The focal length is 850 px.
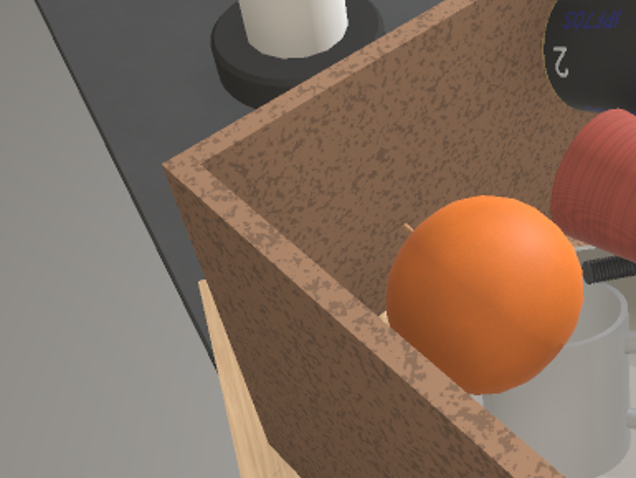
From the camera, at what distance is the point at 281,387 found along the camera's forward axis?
392mm

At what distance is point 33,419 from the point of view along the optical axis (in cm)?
144.8

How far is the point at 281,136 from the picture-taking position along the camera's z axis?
0.354m

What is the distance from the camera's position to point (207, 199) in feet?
1.053

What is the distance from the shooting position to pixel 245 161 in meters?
0.348

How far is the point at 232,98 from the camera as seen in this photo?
718 millimetres

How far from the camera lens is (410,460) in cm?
29.9

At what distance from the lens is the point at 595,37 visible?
1.263 feet
